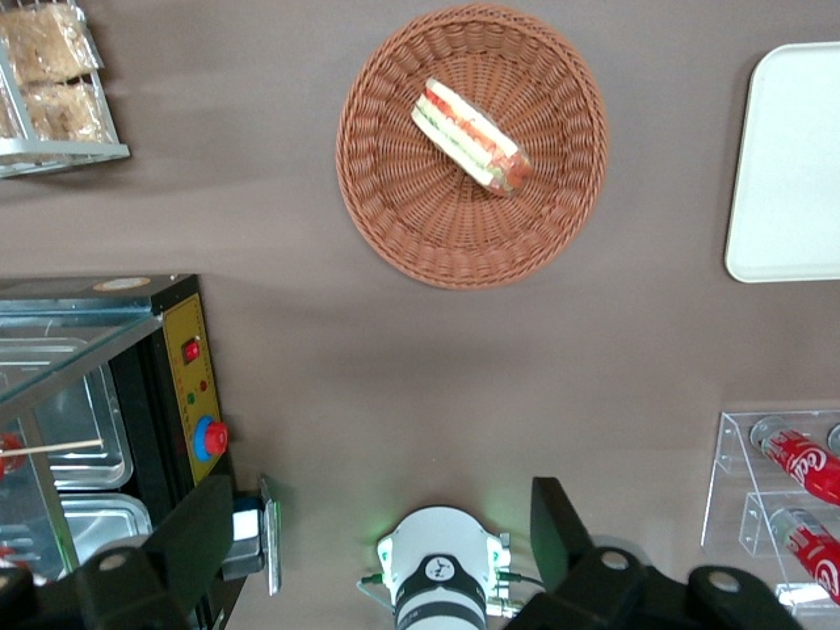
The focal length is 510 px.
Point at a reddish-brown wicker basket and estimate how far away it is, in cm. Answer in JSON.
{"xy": [453, 235], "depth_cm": 61.9}
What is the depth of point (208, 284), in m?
0.662
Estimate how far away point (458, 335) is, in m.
0.675
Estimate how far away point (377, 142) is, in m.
0.588
